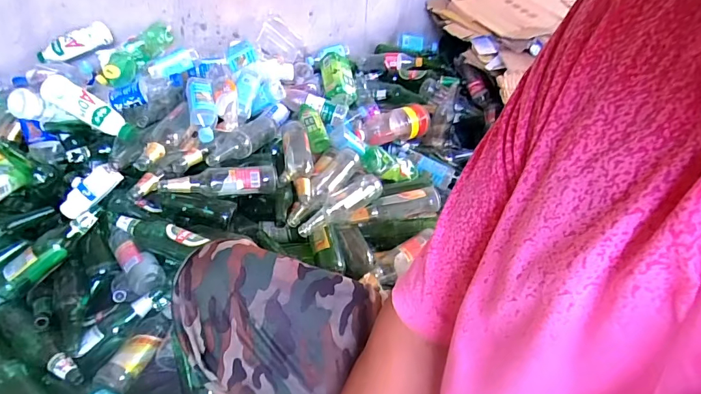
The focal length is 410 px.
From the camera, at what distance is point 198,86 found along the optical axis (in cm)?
97.1

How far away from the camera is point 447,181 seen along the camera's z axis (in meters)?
1.20

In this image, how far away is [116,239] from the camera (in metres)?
0.91

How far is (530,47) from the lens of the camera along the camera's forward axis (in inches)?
51.47

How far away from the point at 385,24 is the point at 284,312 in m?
1.32

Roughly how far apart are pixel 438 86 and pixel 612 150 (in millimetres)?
1219

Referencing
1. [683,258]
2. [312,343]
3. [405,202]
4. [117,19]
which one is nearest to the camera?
[683,258]

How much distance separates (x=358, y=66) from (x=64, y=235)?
105.9 centimetres

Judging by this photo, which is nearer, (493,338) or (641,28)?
(641,28)

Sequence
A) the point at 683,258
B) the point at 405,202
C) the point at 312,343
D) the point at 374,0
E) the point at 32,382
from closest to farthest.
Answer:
the point at 683,258 < the point at 312,343 < the point at 32,382 < the point at 405,202 < the point at 374,0

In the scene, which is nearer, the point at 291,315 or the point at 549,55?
the point at 549,55

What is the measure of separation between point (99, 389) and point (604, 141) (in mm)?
904

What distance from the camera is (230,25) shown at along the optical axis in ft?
4.27

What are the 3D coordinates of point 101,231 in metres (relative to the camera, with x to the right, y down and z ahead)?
(-0.587, 0.082, 0.949)

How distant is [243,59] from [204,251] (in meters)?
0.84

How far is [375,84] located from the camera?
139.4 centimetres

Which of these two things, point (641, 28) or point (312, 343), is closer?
point (641, 28)

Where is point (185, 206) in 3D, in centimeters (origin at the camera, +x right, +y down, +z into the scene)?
(-37.7, 2.1, 92.9)

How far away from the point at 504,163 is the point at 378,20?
4.434 ft

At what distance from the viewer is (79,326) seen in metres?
0.85

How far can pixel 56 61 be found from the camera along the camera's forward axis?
110.7 cm

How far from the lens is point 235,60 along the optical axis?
1.15 meters

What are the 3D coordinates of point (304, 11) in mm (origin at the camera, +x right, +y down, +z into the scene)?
(-154, -622, 1387)
